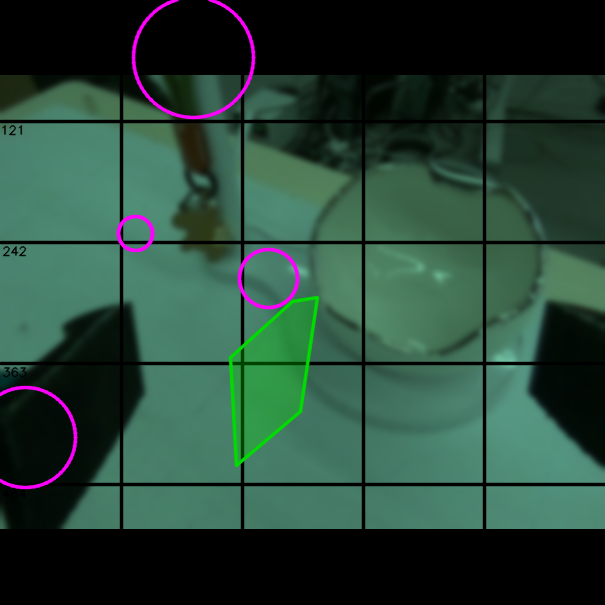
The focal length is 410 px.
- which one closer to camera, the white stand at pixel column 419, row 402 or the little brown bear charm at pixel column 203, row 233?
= white stand
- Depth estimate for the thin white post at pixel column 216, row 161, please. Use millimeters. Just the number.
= 271
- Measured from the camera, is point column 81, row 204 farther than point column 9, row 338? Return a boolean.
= true
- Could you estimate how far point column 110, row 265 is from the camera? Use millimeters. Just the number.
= 356
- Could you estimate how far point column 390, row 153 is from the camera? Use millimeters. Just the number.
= 1518
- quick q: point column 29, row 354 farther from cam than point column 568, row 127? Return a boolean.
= false
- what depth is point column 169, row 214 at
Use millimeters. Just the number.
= 396
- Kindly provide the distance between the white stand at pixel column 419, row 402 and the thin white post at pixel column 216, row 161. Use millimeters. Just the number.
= 204
